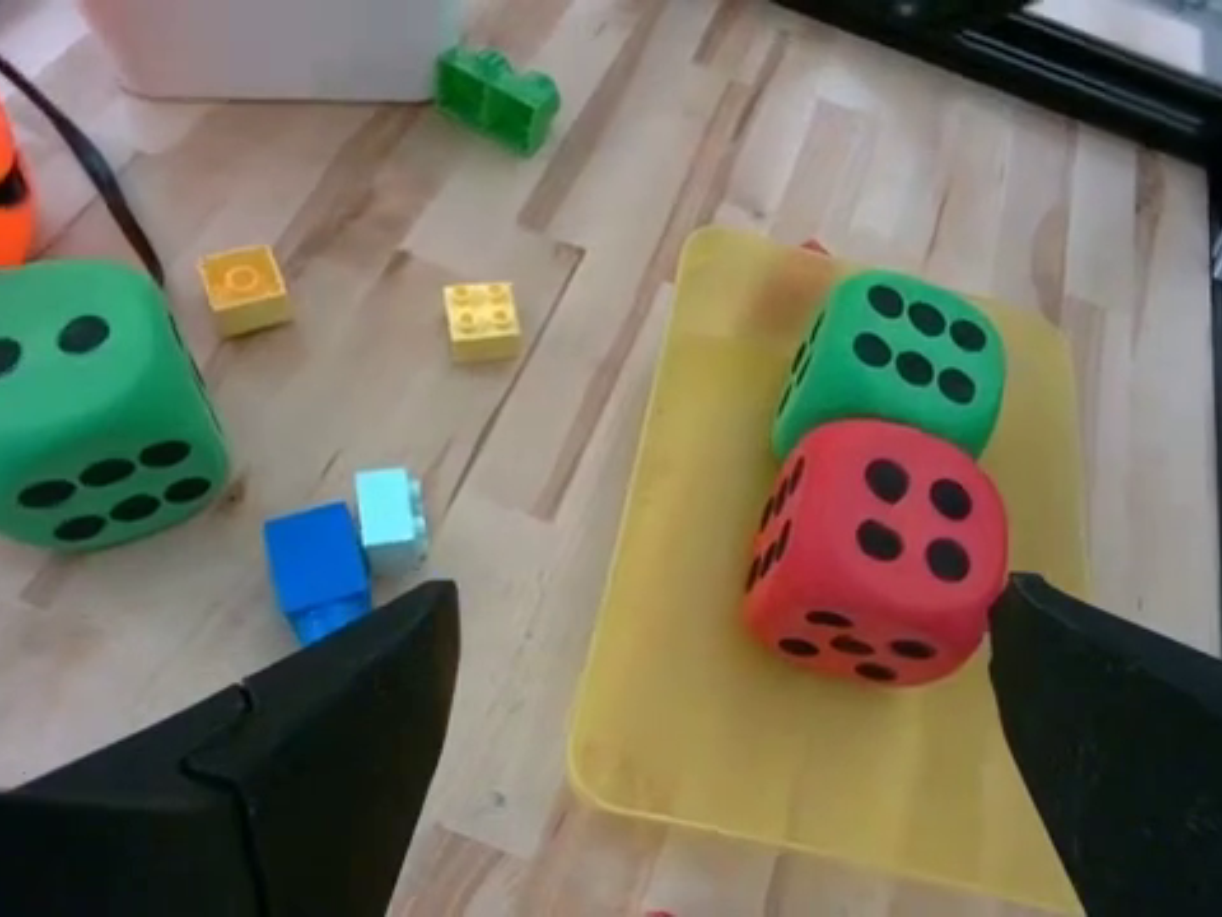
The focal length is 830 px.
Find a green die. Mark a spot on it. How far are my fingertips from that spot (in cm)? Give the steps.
Where the fingertips would meet: at (720, 610), depth ≈ 11.0 cm
Green die: at (57, 393), depth ≈ 26.9 cm
Forward = object depth − fingertip depth = 26.9 − 11.0 = 15.9 cm
Right of the fingertips ≈ -20.3 cm
Down from the fingertips ≈ -4.3 cm
Straight-line distance = √(forward² + right² + down²) = √(15.9² + (-20.3)² + (-4.3)²) = 26.1 cm
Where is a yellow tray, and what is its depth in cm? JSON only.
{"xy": [734, 747], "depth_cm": 33.3}
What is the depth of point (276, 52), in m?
0.426
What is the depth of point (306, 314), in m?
0.395
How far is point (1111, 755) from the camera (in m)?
0.080
